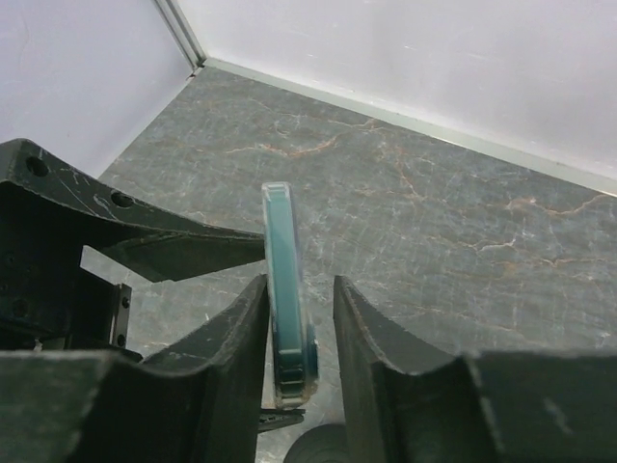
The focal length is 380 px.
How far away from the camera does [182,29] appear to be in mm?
719

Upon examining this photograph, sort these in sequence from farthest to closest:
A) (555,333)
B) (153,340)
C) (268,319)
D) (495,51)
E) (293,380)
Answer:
(153,340) > (495,51) > (555,333) > (268,319) > (293,380)

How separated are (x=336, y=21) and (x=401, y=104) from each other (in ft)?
0.481

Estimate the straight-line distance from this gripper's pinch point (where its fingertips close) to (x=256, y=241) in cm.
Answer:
4.6

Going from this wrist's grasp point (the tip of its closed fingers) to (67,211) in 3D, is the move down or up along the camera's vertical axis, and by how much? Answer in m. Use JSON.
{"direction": "up", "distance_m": 0.029}

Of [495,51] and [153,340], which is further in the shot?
[153,340]

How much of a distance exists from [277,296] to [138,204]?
9.1 cm

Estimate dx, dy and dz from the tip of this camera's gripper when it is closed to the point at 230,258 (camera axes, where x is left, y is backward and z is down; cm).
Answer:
(3.7, -4.3, -0.8)

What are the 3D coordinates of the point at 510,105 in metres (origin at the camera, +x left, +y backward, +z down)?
(-0.247, -0.454, -0.154)

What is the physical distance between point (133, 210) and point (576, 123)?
0.476 metres

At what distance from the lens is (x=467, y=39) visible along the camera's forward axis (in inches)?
16.55

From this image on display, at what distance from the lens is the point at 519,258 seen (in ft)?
1.372

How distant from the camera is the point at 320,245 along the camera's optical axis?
48.5 cm

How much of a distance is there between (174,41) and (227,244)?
709mm

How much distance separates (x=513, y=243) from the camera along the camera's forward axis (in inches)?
16.84

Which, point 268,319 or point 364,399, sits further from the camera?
point 268,319

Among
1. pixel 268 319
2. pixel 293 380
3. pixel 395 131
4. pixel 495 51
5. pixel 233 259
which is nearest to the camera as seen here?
pixel 293 380

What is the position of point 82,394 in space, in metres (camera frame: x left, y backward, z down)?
(0.020, -0.032, 0.014)

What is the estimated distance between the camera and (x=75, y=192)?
0.489 ft

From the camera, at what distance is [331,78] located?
60.2 cm

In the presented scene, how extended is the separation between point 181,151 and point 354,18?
1.109 feet

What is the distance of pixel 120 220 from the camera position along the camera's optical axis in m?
0.157

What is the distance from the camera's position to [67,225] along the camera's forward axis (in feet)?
0.511

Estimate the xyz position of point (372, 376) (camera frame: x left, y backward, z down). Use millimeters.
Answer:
(-11, -62, 24)

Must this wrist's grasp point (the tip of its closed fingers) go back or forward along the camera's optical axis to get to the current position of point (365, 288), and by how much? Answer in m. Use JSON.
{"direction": "forward", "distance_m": 0.294}

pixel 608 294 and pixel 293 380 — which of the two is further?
pixel 608 294

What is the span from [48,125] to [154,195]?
0.224 metres
